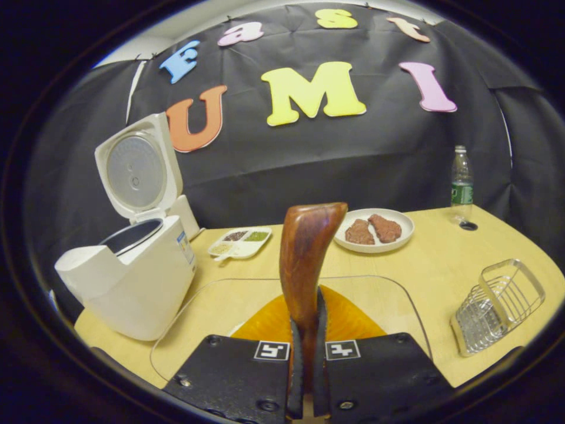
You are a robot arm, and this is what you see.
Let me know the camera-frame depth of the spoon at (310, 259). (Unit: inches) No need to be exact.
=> Close to 3 inches.
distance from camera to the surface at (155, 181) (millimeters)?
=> Roughly 338 millimeters.
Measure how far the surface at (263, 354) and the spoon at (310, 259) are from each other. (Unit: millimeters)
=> roughly 57 millimeters
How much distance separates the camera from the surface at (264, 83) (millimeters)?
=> Roughly 567 millimeters from the viewpoint.
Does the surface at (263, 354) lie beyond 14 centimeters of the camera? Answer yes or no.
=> no
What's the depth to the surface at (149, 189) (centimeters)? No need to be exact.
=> It's roughly 35 centimeters from the lens.
